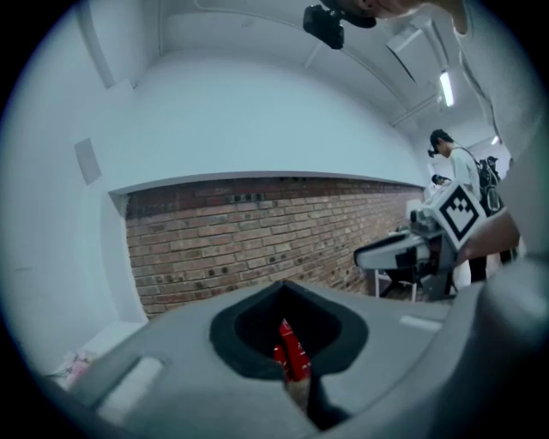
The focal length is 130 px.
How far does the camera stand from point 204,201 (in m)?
0.67

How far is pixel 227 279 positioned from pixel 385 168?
1854mm

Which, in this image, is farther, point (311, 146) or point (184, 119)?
point (311, 146)

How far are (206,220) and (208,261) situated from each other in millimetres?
223

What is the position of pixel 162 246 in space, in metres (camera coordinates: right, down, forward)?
(-0.622, 0.152, 0.558)

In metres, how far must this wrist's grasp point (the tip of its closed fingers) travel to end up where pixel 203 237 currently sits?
0.68

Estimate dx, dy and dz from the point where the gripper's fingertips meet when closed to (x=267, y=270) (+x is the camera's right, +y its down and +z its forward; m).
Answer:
(-0.068, 0.258, 0.630)

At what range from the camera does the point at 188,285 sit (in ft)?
1.89

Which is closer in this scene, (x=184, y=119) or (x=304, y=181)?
(x=184, y=119)

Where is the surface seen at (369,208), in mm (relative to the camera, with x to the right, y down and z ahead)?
(947, -102, 1168)

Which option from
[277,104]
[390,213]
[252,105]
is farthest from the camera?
[390,213]

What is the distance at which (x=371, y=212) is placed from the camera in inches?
46.19

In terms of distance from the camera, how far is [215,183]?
0.71 metres

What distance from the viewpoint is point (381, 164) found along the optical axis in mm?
1145

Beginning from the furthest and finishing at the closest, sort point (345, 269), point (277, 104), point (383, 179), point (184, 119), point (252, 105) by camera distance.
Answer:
point (383, 179) > point (345, 269) > point (277, 104) > point (252, 105) > point (184, 119)

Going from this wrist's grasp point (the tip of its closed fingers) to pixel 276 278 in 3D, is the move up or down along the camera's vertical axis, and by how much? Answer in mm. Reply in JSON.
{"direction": "down", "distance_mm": 314}

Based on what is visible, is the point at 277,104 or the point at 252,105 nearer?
the point at 252,105

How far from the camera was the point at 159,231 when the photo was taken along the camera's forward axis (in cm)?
56.4

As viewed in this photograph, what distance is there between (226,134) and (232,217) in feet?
1.53

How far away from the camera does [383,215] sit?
1.27 meters

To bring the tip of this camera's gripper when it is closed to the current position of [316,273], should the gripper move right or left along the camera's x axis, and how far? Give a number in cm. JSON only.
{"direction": "right", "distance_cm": 27.2}

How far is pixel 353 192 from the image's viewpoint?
3.635 ft

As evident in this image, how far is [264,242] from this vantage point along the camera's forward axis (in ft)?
2.50

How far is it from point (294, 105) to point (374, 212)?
1269mm

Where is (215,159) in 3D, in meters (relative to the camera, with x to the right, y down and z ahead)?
(-0.308, -0.299, 0.578)

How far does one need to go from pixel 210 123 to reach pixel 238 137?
185mm

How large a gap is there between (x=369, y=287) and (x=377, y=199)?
0.97 meters
